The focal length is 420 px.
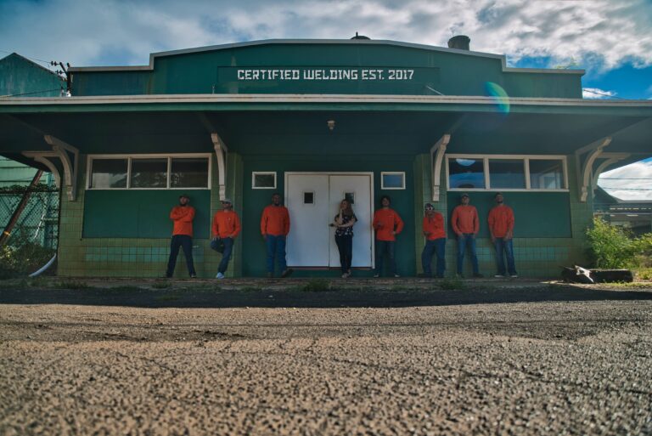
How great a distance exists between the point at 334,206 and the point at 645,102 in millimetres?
5817

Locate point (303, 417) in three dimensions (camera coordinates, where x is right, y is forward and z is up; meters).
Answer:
(-0.08, 1.54, -0.74)

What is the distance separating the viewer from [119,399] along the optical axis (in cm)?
167

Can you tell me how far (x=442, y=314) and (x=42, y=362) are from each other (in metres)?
3.04

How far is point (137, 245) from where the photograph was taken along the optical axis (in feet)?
28.9

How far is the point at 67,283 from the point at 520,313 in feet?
21.0

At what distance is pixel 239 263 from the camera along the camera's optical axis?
8.81m

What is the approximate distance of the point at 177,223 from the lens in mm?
8320

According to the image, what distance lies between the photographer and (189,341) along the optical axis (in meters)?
2.78

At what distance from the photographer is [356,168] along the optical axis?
30.3 ft

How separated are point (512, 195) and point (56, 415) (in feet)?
30.2

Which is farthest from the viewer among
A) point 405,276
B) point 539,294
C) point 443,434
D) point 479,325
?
point 405,276

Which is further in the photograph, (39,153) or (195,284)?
(39,153)

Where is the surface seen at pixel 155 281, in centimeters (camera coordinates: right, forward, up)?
(-294, 722, -110)

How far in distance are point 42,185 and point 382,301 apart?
10.9 m

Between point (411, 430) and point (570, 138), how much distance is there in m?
8.98

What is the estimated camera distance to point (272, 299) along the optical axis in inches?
202

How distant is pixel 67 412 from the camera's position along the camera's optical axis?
1.54 metres

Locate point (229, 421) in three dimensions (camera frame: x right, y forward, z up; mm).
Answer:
(-347, 1507, -731)

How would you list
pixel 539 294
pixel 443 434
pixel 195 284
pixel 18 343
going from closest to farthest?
pixel 443 434, pixel 18 343, pixel 539 294, pixel 195 284

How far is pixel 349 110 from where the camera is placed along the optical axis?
22.7 ft

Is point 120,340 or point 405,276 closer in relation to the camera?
point 120,340

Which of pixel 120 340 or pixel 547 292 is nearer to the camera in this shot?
pixel 120 340
